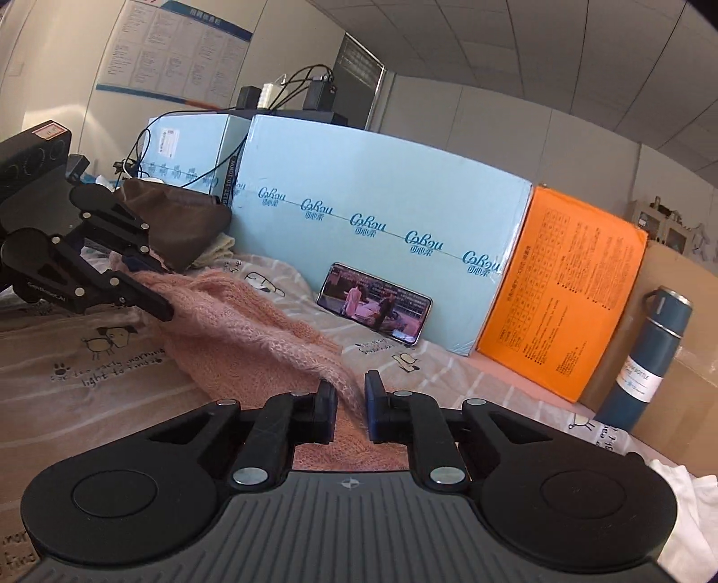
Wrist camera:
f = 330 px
Need the camera-distance difference: the spot at column 496, row 107 minus the spot at column 359, row 294. Report lengths in cm. -> 287.2 cm farther.
Roughly how much farther back than the spot at column 595, row 272 is the spot at column 431, row 63 (cm)? -> It's 280.7 cm farther away.
is the spot at column 219, row 199 behind the spot at column 500, row 267 depth-wise
Reply YES or NO. -> YES
For this image, determine the depth of the spot at column 338, row 122. Report lengths in cm. -> It's 52.2 cm away.
What's the spatial distance between the spot at column 359, row 294 and the spot at column 595, row 272 (cm)? -> About 36.1 cm.
